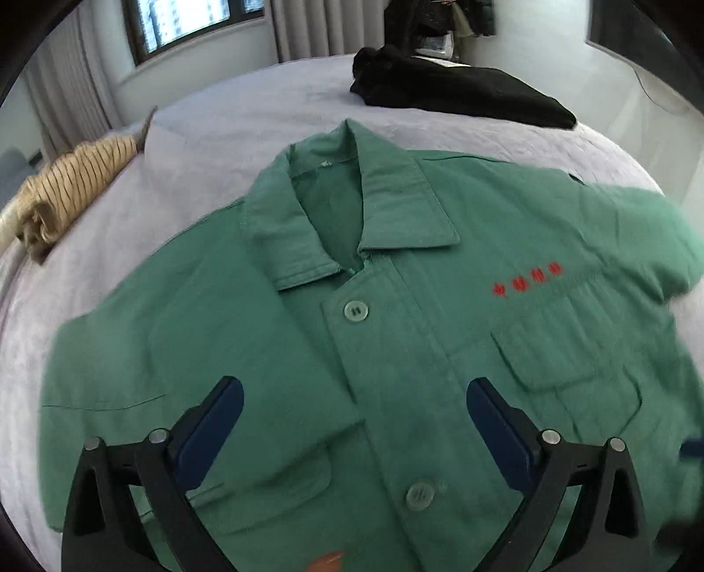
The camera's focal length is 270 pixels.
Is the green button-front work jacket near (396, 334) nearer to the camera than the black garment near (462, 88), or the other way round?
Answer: the green button-front work jacket
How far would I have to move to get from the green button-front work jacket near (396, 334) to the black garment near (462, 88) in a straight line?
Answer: about 451 mm
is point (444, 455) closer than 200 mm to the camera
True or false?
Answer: true
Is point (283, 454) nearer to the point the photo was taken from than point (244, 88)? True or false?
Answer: true
